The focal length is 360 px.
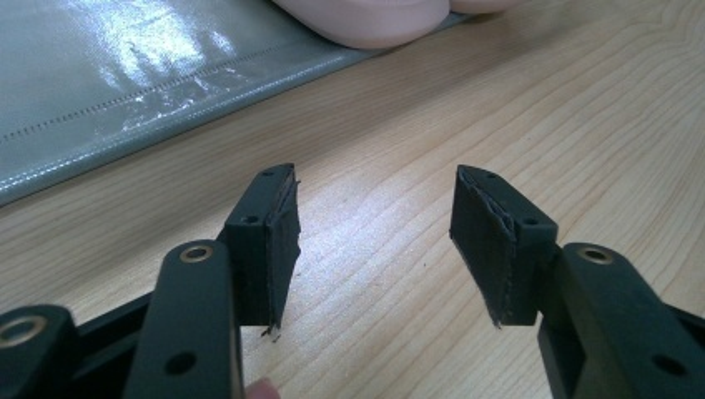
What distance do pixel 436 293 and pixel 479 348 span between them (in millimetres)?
26

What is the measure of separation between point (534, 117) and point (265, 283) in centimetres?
20.2

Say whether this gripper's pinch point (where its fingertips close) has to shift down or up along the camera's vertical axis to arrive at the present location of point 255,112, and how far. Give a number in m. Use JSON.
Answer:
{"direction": "up", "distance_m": 0.038}

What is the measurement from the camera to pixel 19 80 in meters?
0.156

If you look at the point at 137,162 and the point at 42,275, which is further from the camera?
the point at 137,162

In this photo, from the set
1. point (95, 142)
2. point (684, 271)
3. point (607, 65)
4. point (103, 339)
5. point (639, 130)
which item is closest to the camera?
point (103, 339)

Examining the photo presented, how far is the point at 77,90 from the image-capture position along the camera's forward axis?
0.160 metres

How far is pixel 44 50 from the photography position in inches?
6.57

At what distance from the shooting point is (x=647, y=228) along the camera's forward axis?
0.191 m

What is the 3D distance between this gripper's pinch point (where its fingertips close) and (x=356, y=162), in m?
0.068

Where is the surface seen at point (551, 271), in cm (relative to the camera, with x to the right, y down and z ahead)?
(4.2, 1.5, 7.6)

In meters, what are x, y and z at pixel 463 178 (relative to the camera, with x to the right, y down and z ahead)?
(0.031, -0.006, 0.101)

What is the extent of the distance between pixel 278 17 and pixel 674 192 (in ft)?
0.834

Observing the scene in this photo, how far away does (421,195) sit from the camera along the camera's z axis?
0.564 ft

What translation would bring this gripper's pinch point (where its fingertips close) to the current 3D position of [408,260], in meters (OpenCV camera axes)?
(0.019, 0.030, 0.046)

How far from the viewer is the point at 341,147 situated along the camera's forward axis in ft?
0.581

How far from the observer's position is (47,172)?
13.7 centimetres

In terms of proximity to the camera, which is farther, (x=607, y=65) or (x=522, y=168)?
(x=607, y=65)

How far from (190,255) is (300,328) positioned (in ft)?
0.223

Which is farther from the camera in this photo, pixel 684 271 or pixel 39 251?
pixel 684 271

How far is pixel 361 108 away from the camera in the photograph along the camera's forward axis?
19.2 centimetres

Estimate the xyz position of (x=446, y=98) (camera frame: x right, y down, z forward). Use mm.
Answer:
(55, -59, 210)

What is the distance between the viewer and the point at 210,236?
0.141 meters

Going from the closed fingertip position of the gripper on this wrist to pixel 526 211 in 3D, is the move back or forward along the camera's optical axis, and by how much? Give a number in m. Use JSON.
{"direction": "back", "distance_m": 0.027}

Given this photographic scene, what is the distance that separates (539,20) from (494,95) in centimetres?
11.0

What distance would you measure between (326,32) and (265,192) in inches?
5.39

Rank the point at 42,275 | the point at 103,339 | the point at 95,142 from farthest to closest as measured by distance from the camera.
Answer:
the point at 95,142 → the point at 42,275 → the point at 103,339
